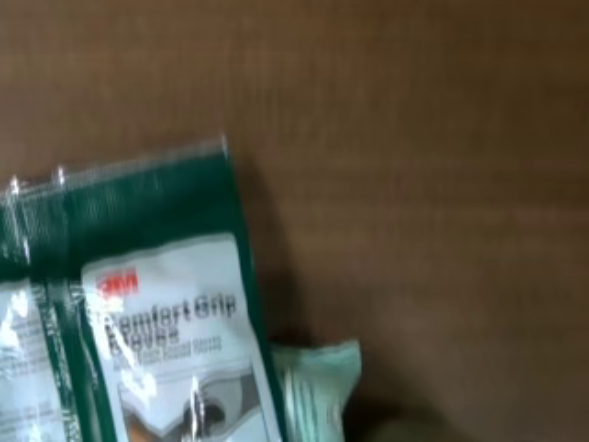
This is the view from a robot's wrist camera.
How far is the surface at [551, 77] to the surface at [206, 41] (millimeters)? No need to be exact.
Best guess: 162 mm.
How far off is the surface at [248, 63] from the surface at [156, 413] (millimeters)? No need to be exact.
Just about 157 mm.
So how far is the surface at [127, 90] from the surface at [448, 44] (millimeters)? No need to be exact.
They're about 149 mm apart.
From the camera, how far is the surface at [156, 413] (millimeters)? No need to be exact.
Close to 210 mm.
Please tell me the depth of the surface at [206, 41] as seen from the camera. Report lengths in millimeters. No need to be exact.
Depth: 269 mm.
